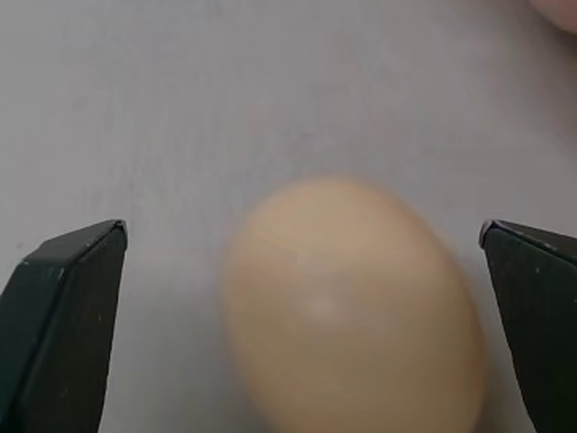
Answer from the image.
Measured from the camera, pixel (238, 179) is 138 millimeters away.
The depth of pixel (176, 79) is 156 millimeters.
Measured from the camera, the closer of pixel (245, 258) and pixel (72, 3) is pixel (245, 258).
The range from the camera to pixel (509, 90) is 145 millimeters.
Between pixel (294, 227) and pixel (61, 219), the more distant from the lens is pixel (61, 219).
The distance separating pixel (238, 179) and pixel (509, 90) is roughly 64 millimeters.
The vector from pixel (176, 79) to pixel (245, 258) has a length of 73 millimeters.
